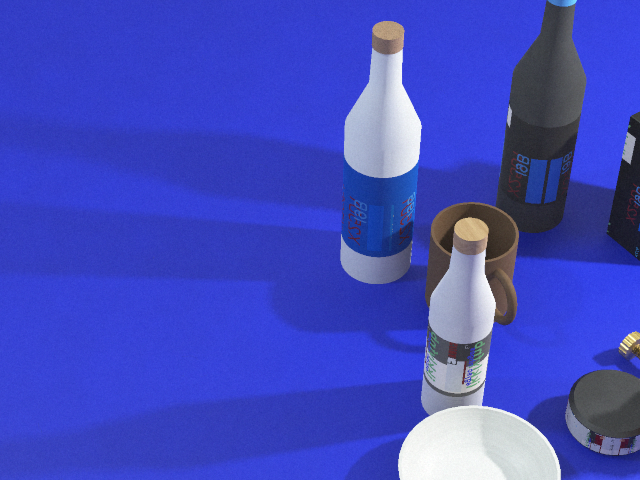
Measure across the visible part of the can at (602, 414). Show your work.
True size: about 8.5 cm
Endpoints: (602, 369), (602, 453)
Apparent size = 453 - 369 = 84 px
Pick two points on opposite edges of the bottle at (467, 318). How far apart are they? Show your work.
True size: about 5.7 cm
Endpoints: (429, 314), (492, 321)
Apparent size = sqrt((492 - 429)^2 + (321 - 314)^2) = 63 px
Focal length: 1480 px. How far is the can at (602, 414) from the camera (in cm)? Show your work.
Depth = focal length * true size / apparent size = 1480 * 8.5 / 84 = 149.8 cm
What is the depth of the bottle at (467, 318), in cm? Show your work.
Depth = focal length * true size / apparent size = 1480 * 5.7 / 63 = 133.9 cm
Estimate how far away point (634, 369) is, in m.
1.486
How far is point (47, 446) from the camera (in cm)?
140.6
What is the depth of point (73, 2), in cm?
193.1
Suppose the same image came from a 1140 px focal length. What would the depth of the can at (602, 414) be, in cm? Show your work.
Depth = focal length * true size / apparent size = 1140 * 8.5 / 84 = 115.4 cm
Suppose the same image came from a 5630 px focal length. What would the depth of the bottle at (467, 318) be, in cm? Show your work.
Depth = focal length * true size / apparent size = 5630 * 5.7 / 63 = 509.4 cm
